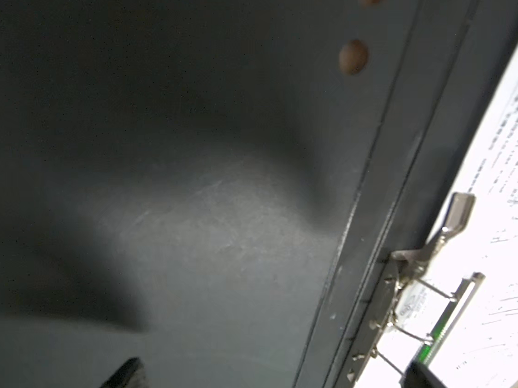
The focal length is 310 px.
From the camera's view, is it false that the metal clip at column 409, row 280 is to the left of the gripper?
yes
Relative to the metal clip at column 409, row 280, does the gripper go toward or away from it when sliding slightly left in the camera's view?
away from
